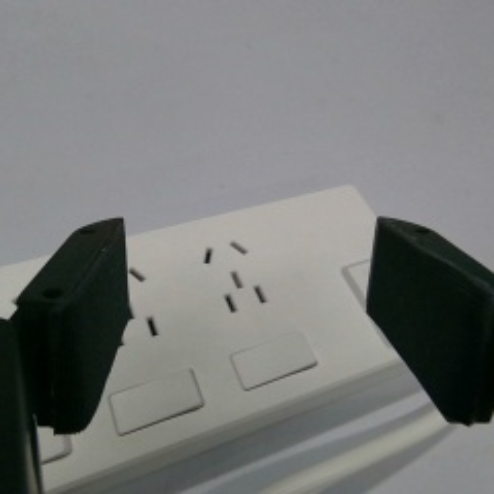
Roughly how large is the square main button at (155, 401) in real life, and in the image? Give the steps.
Physical size ≈ 2.9 cm
Edge pixels: (114, 415), (198, 387)
Apparent size = √((198 − 114)² + (415 − 387)²) = 89 px
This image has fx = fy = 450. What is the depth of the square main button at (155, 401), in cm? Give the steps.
Depth = focal length × physical size ÷ apparent size = 450 × 2.9 ÷ 89 = 14.7 cm
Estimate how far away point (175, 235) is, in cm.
19.2
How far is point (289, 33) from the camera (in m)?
0.34
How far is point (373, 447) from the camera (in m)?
0.16
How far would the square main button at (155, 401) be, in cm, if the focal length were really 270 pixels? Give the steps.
Depth = focal length × physical size ÷ apparent size = 270 × 2.9 ÷ 89 = 8.8 cm
